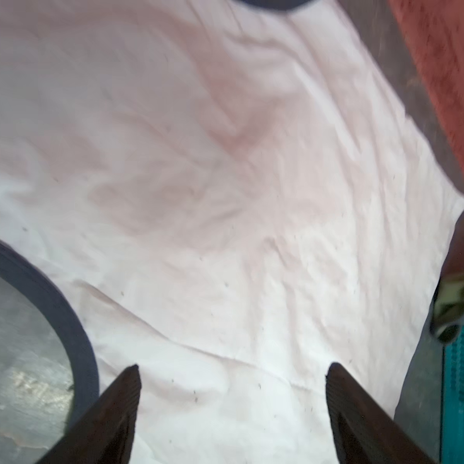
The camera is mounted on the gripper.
Own-frame vertical gripper shift toward the white cloth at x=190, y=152 ... Up
the white cloth distance from viewpoint ... 0.231 m
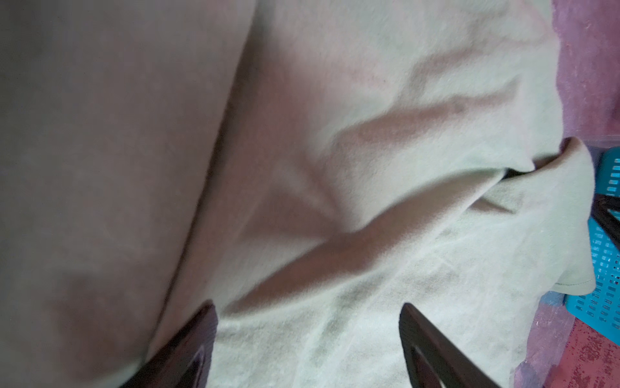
Own-frame vertical gripper shift toward the cloth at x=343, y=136 ... Up
the cloth distance from viewpoint ... 0.108 m
